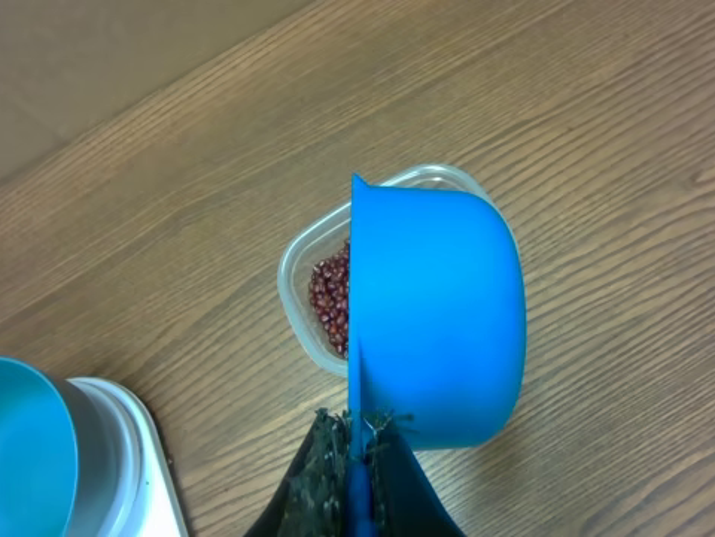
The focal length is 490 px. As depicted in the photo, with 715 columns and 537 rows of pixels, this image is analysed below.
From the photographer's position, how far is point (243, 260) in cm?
43.8

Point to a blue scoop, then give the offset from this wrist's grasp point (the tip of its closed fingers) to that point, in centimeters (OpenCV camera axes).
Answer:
[440, 322], offset (1.6, -2.3, 1.0)

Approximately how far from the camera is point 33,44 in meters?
0.437

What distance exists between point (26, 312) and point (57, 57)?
24.3 centimetres

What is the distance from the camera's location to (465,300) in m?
0.106

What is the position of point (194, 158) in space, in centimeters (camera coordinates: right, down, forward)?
(-16.3, -10.9, 48.5)

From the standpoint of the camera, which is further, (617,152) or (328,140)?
(328,140)

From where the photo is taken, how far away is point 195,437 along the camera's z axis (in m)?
0.395

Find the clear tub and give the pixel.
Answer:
(294, 276)

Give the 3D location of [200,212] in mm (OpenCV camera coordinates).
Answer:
(-149, -53, 463)

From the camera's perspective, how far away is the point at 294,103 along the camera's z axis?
18.98 inches

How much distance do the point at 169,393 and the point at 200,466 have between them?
6.7cm

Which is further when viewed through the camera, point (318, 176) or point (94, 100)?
point (94, 100)

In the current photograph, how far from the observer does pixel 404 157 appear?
437mm

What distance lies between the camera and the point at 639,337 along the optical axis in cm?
35.0

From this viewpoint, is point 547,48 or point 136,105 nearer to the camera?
point 547,48

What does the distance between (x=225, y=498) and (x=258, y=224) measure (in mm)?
230

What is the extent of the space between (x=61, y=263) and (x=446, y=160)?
383 mm

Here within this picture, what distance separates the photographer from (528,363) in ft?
1.183
